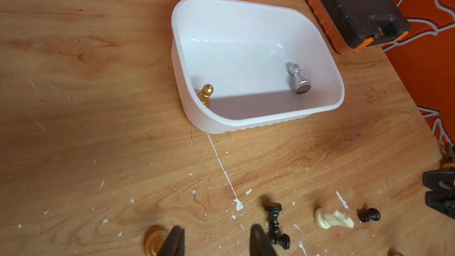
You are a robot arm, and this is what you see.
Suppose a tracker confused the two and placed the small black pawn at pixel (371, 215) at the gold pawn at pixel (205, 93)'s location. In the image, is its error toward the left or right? Left
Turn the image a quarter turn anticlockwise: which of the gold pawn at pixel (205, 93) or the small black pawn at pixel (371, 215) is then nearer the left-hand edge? The gold pawn
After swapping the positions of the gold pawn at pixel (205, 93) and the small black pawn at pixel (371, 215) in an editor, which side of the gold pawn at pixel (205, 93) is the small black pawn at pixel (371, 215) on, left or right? Left
